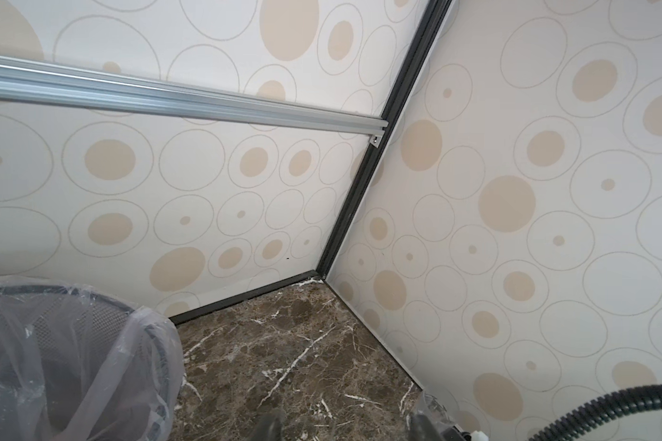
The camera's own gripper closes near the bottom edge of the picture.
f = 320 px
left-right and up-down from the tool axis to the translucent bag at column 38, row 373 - left by 33.3 centimeters, then down by 18.1 centimeters
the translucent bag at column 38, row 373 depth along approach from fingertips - 19.2 centimeters
